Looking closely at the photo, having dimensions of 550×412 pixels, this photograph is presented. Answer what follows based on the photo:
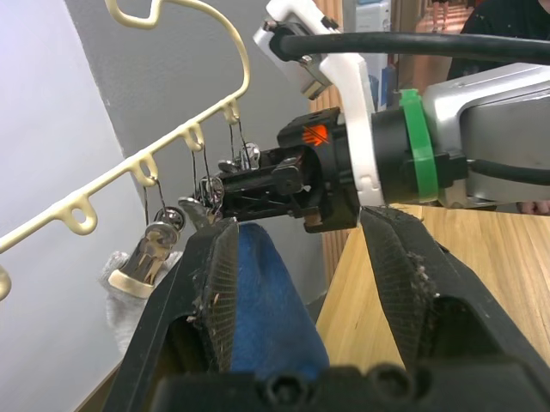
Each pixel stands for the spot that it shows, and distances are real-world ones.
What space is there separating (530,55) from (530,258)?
416 mm

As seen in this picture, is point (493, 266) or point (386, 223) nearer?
point (386, 223)

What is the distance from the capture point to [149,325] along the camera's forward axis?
64 mm

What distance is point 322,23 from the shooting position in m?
0.146

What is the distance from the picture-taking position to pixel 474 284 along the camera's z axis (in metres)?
0.065

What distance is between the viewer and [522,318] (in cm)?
36.0

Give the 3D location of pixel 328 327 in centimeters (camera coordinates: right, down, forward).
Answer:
(6.0, 14.3, 38.2)

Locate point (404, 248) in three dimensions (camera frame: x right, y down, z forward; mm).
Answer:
(28, 10, 72)

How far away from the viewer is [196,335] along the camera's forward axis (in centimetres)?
6.5

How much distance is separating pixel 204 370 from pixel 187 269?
0.021m

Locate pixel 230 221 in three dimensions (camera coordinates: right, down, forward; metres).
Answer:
(-0.013, 0.005, 0.097)

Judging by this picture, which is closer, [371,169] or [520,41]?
[520,41]

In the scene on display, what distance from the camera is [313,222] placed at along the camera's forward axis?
173 millimetres

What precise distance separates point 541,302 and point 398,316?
40.8 centimetres

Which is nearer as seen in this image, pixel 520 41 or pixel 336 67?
pixel 520 41

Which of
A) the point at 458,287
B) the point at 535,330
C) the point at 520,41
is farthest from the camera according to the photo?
the point at 535,330

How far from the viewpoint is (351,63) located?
14.6 centimetres

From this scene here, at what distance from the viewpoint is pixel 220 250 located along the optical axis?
3.12 inches

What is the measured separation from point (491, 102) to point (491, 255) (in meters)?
0.376

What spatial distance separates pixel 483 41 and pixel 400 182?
0.062 m

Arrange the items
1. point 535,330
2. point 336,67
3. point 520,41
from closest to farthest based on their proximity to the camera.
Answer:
point 520,41, point 336,67, point 535,330

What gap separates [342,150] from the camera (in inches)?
6.25

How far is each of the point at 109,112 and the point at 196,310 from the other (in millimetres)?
948
